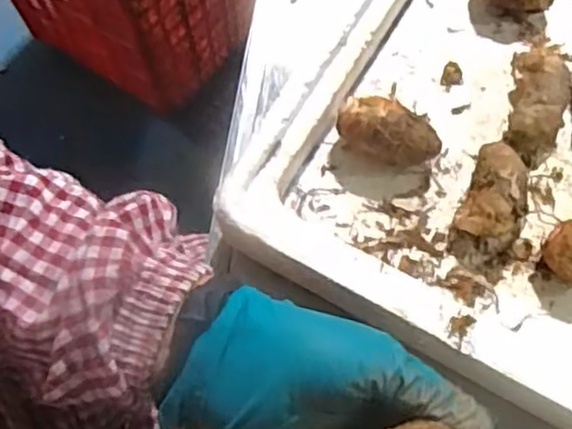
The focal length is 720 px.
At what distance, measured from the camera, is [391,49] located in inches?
17.42

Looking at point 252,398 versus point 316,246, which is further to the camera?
point 316,246

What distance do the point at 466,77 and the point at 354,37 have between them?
7.4 centimetres

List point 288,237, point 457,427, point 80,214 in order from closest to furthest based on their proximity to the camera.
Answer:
1. point 457,427
2. point 80,214
3. point 288,237

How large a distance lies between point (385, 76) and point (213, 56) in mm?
934

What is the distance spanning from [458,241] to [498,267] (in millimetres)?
26

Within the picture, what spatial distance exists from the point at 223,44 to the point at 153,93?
6.27 inches

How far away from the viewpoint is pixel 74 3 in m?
1.176

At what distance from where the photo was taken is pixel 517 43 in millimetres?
445

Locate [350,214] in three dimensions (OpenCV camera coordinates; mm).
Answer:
(37, 0, 403)

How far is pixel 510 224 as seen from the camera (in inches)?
14.86

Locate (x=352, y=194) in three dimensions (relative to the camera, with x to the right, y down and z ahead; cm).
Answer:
(3.8, -1.1, 40.7)

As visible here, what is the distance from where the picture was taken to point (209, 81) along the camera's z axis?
4.444 feet

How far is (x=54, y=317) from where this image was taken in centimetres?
30.7

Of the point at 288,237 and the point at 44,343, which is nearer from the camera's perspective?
the point at 44,343

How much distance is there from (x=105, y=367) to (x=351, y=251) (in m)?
0.136

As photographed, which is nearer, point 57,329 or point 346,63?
point 57,329

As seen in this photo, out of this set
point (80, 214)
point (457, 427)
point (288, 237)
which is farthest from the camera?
point (288, 237)

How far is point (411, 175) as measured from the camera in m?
0.412

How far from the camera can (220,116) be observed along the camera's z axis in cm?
138.2

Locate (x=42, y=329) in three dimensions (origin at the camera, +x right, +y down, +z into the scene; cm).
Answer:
(-10.4, 4.9, 31.0)

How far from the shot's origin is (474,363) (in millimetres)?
343

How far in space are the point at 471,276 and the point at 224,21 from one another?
1.000 meters
